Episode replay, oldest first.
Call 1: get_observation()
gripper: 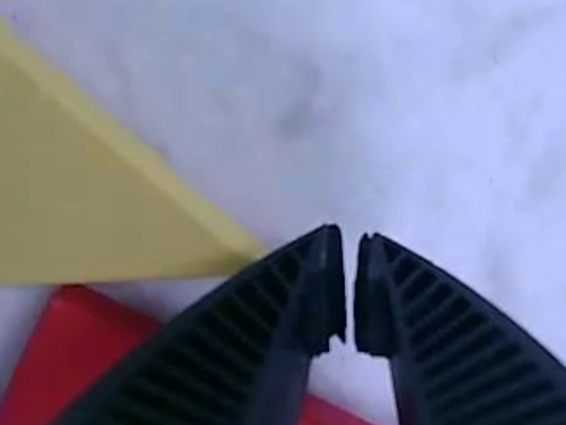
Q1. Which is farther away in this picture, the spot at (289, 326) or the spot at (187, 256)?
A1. spot at (187, 256)

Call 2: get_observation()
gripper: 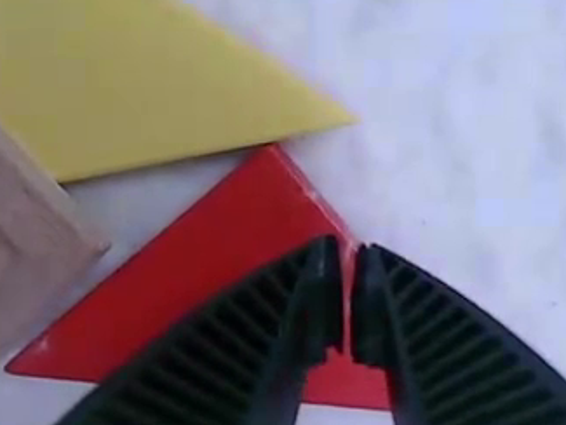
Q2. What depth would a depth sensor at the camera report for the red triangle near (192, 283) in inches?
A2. 6.2

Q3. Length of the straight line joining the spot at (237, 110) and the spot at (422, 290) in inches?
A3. 2.1

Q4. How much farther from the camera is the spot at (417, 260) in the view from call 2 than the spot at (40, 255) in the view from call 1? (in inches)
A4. 0.8

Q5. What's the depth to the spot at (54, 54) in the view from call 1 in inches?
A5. 5.3

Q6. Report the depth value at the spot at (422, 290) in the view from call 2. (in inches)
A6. 4.7

